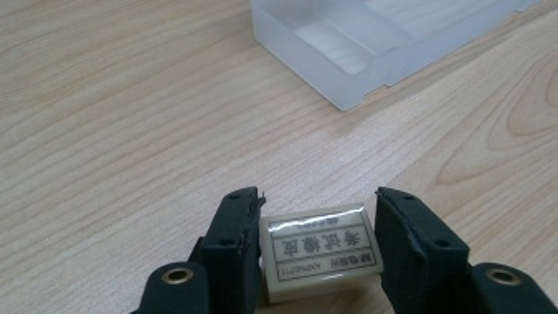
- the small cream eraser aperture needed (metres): 0.020
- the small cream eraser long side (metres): 0.029
